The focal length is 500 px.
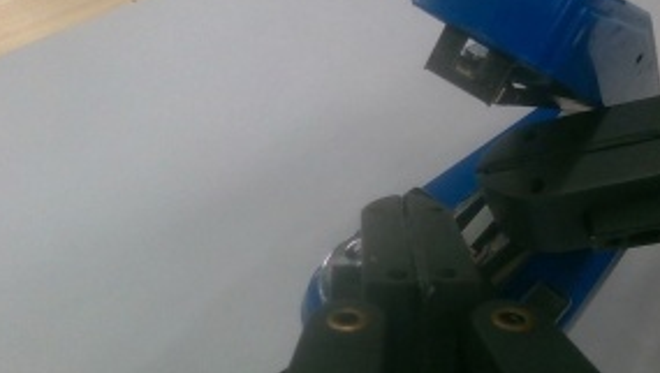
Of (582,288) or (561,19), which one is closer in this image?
(561,19)

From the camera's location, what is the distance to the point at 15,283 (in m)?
0.15

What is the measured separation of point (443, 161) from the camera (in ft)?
0.58

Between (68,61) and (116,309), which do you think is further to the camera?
(68,61)

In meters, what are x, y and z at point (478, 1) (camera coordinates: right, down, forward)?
(0.027, -0.034, 0.091)

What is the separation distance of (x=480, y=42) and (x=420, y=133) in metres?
0.09

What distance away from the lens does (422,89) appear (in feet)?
0.67

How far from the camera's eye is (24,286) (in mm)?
147

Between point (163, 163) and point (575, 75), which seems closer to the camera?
point (575, 75)

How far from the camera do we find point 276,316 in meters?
0.14

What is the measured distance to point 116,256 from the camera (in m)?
0.15

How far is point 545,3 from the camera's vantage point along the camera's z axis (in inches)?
3.39

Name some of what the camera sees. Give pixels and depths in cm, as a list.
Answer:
- raised lid (545, 24): 8.6 cm

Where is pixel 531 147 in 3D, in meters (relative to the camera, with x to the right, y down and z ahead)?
(0.040, -0.008, 0.098)

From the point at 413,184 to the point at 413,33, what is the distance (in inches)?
3.51

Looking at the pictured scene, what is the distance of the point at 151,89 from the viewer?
204mm

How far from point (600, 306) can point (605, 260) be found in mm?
13

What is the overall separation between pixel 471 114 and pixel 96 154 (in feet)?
0.45
